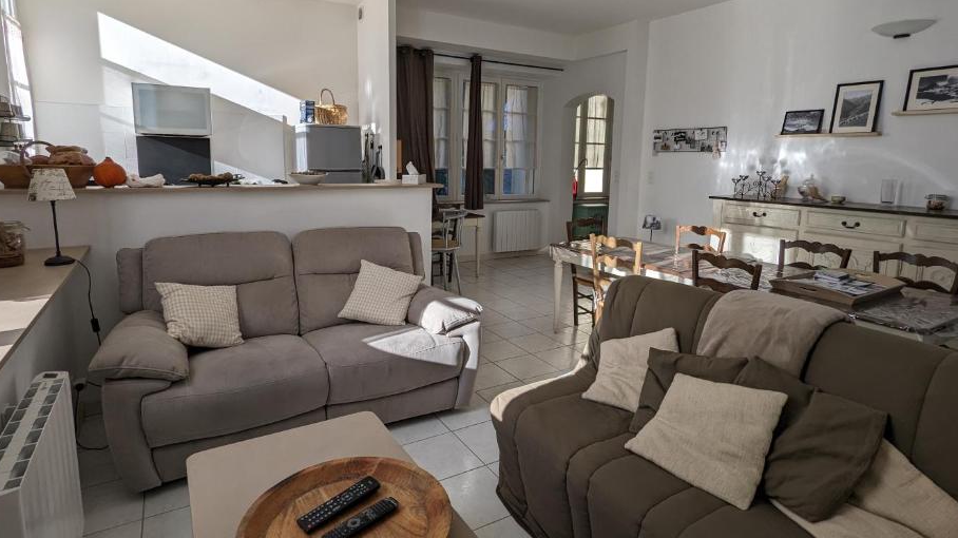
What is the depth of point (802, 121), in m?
4.441
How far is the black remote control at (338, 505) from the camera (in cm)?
130.4
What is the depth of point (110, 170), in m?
2.827
